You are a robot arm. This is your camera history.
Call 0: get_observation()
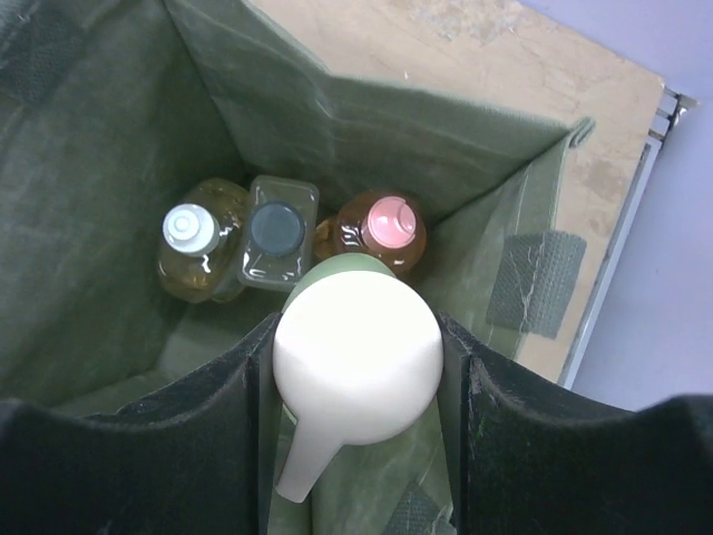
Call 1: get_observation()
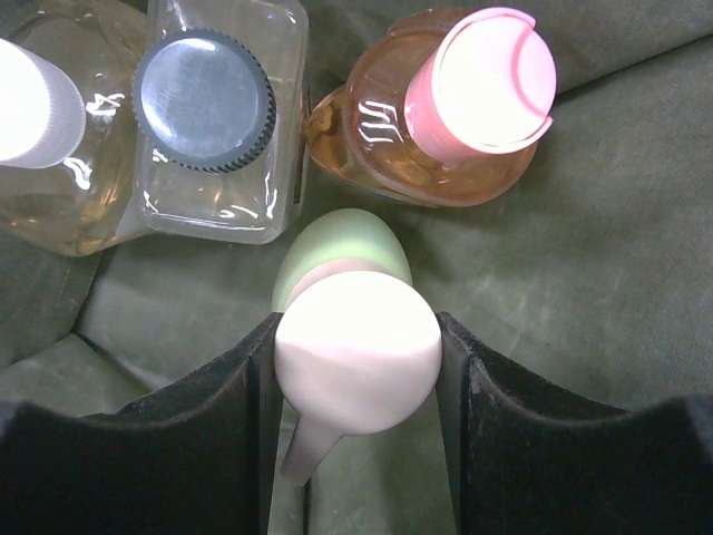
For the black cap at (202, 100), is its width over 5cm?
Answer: Nope.
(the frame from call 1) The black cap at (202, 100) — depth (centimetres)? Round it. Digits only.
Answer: 11
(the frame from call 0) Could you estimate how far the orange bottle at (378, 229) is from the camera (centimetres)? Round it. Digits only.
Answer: 26
